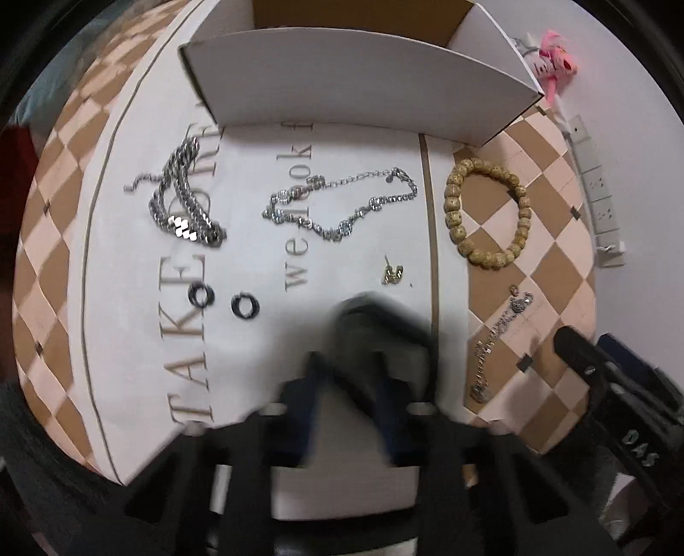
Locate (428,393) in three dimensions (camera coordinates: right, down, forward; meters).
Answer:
(0.048, 0.058, 0.135)

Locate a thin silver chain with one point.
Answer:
(342, 205)

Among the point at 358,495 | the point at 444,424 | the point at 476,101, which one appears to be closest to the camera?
the point at 444,424

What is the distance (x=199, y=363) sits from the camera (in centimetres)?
11.9

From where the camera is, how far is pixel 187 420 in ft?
0.38

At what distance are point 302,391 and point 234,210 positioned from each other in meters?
0.10

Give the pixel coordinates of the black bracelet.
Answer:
(376, 317)

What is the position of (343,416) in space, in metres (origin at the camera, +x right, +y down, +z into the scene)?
(0.000, 0.067, 0.129)

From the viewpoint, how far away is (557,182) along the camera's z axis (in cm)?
15.9

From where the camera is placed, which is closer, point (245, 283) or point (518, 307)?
point (245, 283)

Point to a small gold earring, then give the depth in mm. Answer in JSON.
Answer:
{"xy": [393, 274], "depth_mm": 135}

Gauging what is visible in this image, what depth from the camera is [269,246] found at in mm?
127

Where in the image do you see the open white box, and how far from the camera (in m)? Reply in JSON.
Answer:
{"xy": [355, 81], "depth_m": 0.098}

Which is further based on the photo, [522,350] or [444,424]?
[522,350]

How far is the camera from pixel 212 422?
11.8cm

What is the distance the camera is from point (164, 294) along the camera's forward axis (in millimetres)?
118

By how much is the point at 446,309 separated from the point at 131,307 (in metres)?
0.18

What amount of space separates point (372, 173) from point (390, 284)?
6.3 cm

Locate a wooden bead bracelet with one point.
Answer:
[487, 214]

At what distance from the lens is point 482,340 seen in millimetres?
141

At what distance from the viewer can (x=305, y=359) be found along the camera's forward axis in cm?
12.6

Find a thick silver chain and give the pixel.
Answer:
(184, 210)

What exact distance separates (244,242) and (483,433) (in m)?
0.13
